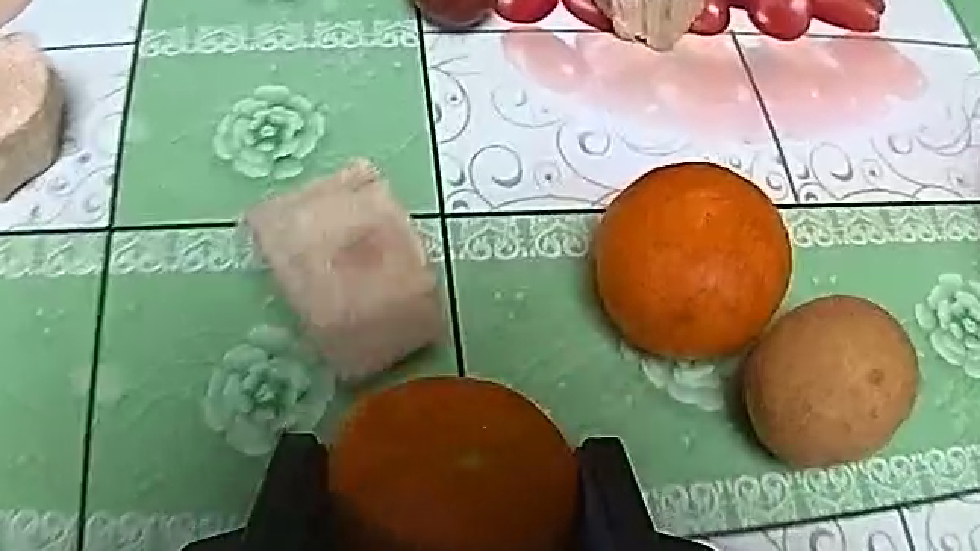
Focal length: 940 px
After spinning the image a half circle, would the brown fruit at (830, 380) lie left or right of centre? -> left
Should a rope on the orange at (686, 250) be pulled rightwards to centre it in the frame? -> no
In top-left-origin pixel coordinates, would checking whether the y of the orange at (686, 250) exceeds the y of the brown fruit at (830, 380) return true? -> no
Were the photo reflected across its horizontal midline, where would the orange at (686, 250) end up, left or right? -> right
